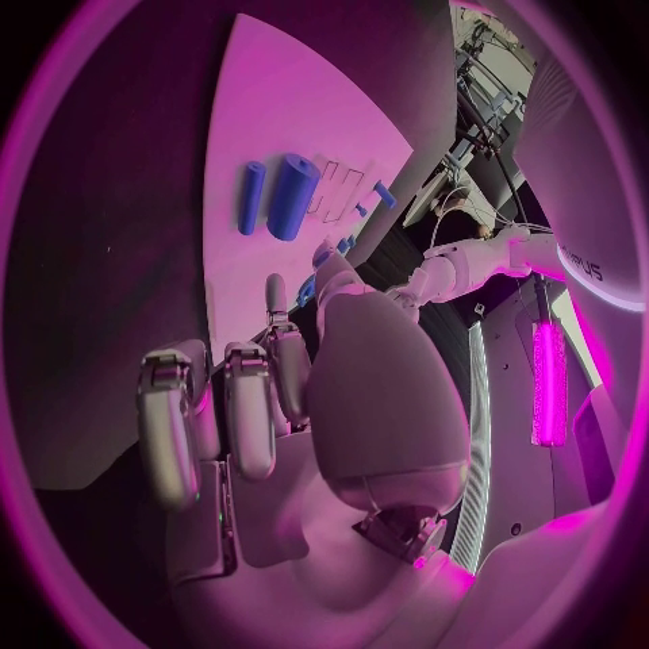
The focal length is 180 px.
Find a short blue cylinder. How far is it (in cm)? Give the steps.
Location: (298, 179)
Opposite edges: (274, 236), (305, 159)
Apparent size = √((305 - 274)² + (236 - 159)²) = 83 px
Physical size ≈ 5.8 cm
Depth = focal length × physical size / apparent size = 180 × 5.8 / 83 = 12.6 cm
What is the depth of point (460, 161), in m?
0.874
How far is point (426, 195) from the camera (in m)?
1.437
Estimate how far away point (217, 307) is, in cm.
19.8
